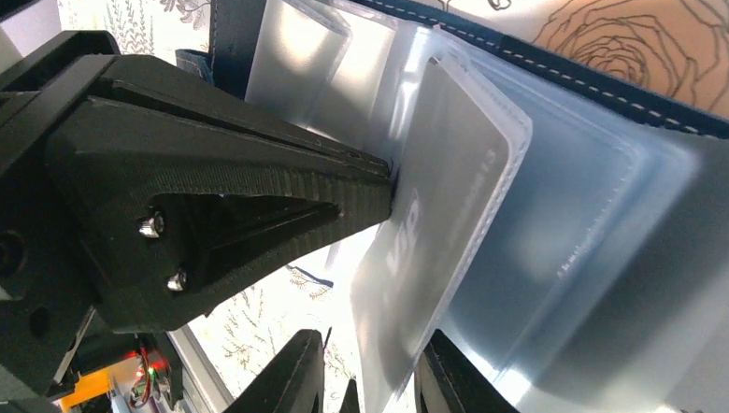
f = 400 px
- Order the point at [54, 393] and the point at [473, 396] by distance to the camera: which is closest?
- The point at [473, 396] is closest.
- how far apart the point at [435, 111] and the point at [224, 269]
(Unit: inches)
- Somewhere around 2.9 in.
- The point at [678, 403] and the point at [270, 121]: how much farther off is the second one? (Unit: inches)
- 1.1 in farther.
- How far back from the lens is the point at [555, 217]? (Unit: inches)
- It's 3.4 in away.
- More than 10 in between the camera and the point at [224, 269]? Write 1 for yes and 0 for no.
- 0
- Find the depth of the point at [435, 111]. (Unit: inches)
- It's roughly 3.8 in from the lens.
